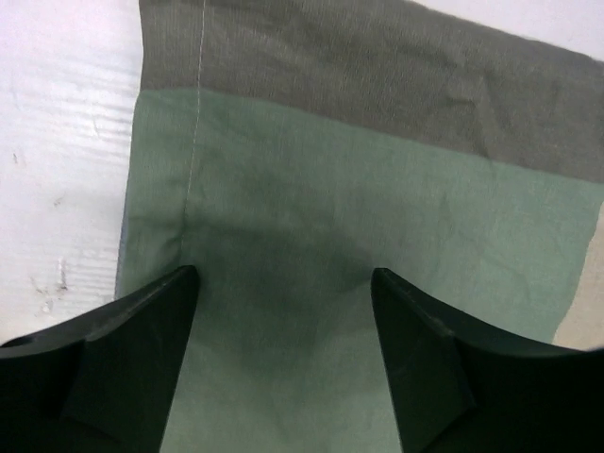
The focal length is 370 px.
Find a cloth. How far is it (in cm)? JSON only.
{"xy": [322, 142], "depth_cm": 14.9}
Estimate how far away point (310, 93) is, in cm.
14.5
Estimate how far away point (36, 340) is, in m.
0.074
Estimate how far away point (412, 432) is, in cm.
9.9
